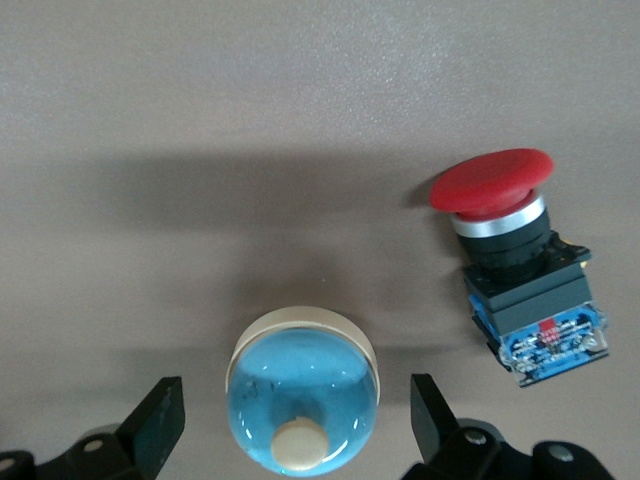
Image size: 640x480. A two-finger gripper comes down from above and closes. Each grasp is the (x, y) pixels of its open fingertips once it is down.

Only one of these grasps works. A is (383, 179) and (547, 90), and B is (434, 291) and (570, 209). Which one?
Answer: B

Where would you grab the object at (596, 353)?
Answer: [[431, 290], [586, 224]]

